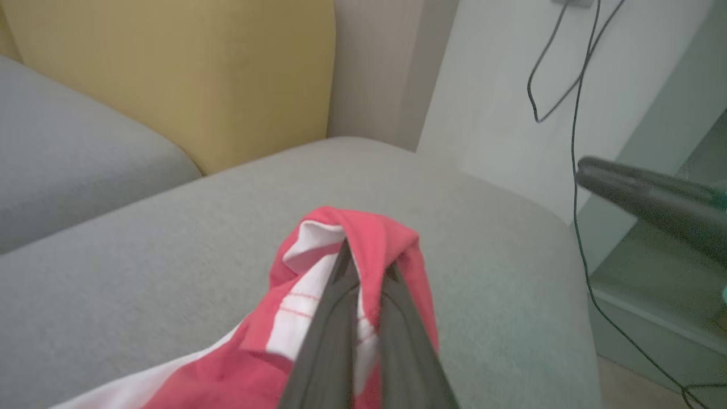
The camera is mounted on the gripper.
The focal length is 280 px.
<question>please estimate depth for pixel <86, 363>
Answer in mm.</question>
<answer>Around 154 mm</answer>
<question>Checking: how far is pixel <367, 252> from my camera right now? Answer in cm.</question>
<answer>Around 8.3 cm</answer>
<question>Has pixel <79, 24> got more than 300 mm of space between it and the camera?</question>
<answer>Yes</answer>
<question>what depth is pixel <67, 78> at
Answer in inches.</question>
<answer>Around 25.7 in</answer>
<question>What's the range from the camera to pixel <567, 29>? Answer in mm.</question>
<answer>Around 524 mm</answer>
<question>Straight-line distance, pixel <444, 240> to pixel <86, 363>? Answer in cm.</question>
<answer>Around 32.5 cm</answer>
